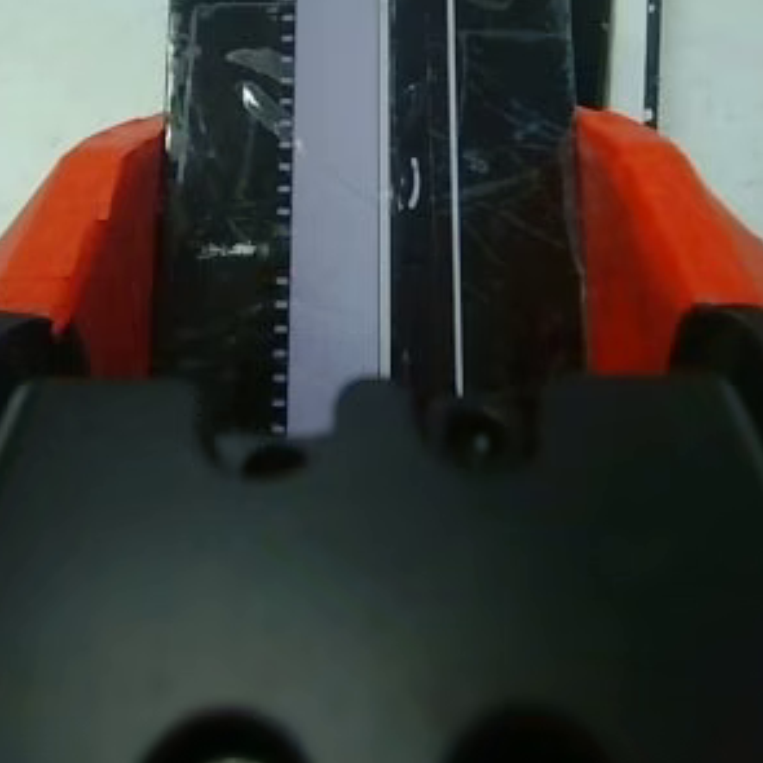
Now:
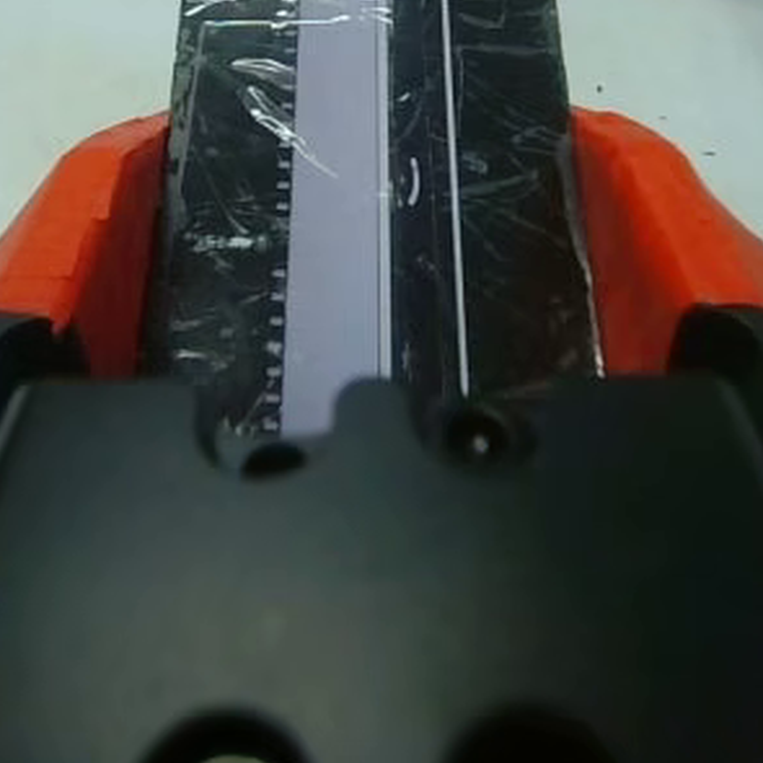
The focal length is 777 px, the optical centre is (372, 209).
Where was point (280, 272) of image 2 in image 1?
moved
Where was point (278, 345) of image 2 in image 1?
moved
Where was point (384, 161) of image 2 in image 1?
moved
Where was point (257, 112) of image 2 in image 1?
moved
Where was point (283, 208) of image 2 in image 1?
moved
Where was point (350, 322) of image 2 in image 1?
moved
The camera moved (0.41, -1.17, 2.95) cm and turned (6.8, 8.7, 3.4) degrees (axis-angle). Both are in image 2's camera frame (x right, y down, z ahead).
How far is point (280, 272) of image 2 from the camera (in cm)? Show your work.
Match in image 1: it moved, so can't triangulate
Depth by eye ≈ 10.6 cm
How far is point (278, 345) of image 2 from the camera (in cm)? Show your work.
Match in image 1: it moved, so can't triangulate
Depth by eye ≈ 10.2 cm
